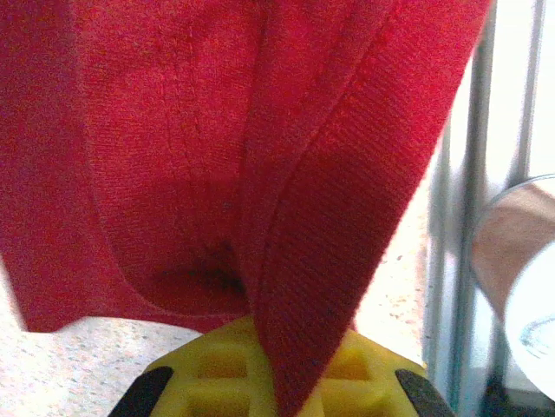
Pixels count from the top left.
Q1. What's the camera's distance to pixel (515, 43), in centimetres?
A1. It's about 14.1 cm away.

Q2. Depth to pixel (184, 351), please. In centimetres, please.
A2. Around 6.9 cm.

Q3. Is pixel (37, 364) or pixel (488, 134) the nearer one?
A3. Pixel (488, 134), I think.

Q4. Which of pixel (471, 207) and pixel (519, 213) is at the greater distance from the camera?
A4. Pixel (471, 207) is the farther one.

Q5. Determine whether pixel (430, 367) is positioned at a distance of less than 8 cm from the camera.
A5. no

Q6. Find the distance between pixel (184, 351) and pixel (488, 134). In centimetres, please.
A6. They're about 15.4 cm apart.

